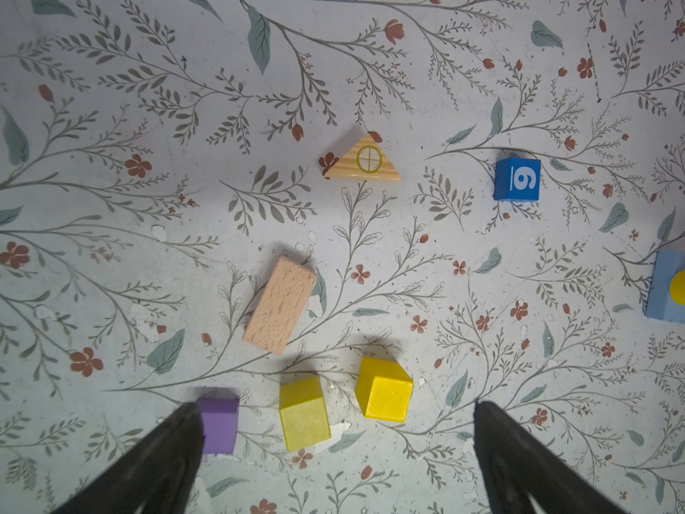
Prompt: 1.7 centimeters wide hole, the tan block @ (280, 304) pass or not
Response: No

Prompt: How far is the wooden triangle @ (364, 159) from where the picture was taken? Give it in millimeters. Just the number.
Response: 204

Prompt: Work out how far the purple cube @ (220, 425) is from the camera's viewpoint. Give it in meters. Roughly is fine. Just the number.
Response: 0.20

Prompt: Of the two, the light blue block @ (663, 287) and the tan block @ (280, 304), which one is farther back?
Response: light blue block

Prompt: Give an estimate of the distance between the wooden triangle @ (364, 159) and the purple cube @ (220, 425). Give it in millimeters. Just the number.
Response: 197

